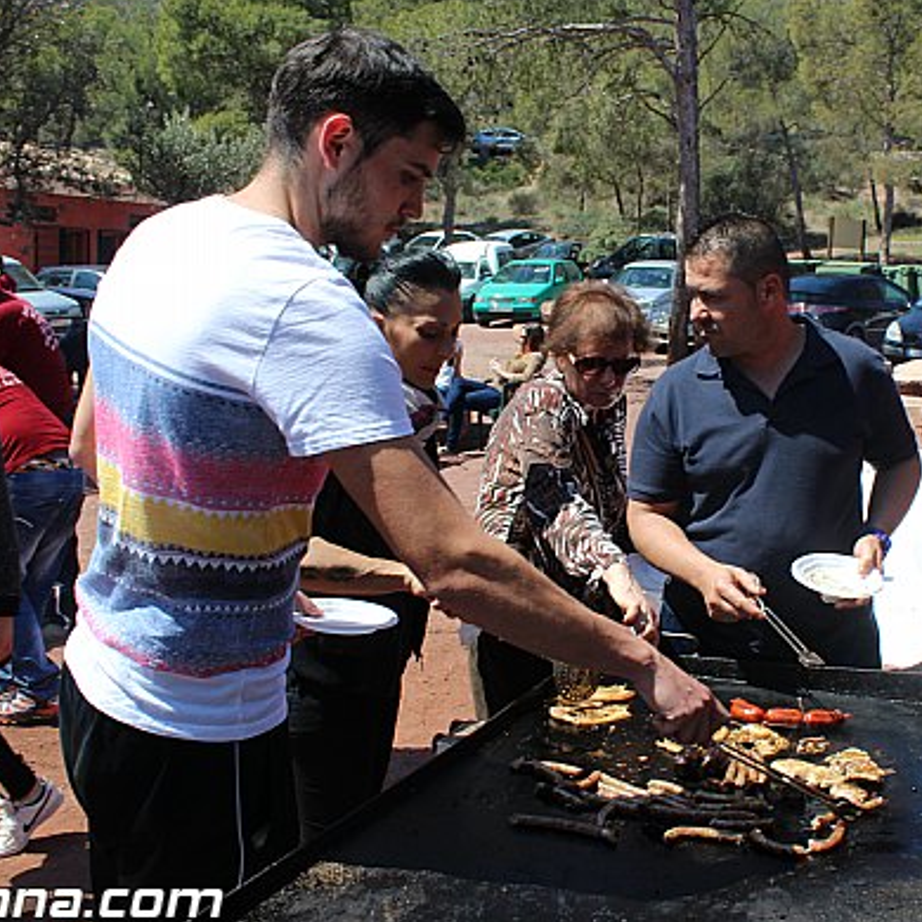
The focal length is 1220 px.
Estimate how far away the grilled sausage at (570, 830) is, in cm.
235.9
